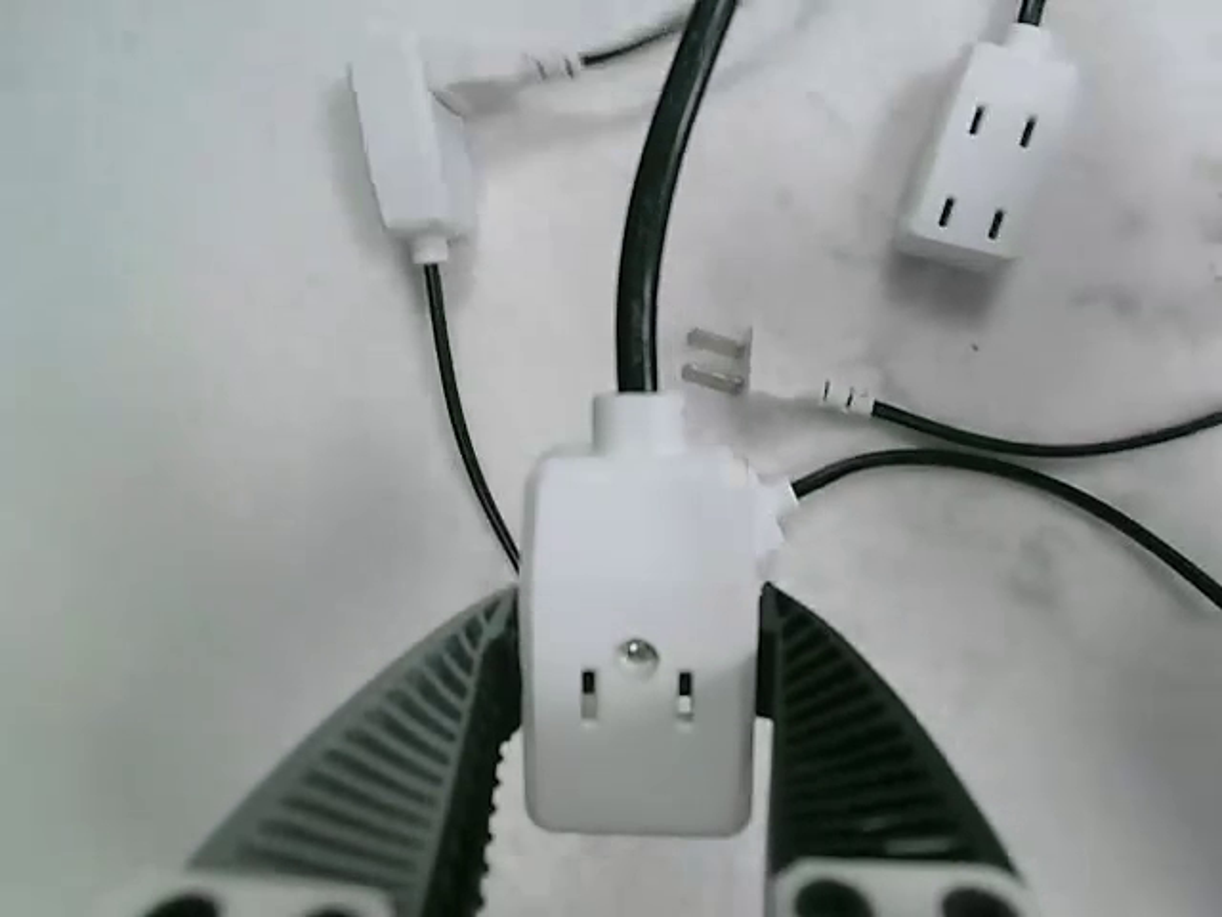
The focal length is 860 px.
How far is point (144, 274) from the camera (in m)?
0.27
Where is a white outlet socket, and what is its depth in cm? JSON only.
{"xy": [634, 669], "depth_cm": 11.2}
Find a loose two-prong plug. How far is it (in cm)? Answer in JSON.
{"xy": [716, 365], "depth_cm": 24.3}
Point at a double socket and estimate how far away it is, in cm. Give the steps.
Position in the image: (988, 144)
Edges: (938, 126), (1046, 169)
Apparent span = sqrt((1046 - 938)^2 + (169 - 126)^2) = 116 px
Physical span: about 2.7 cm
Distance = focal length * physical span / apparent span = 860 * 2.7 / 116 = 20.0 cm
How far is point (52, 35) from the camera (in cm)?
26.2
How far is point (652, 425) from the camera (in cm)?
11.7
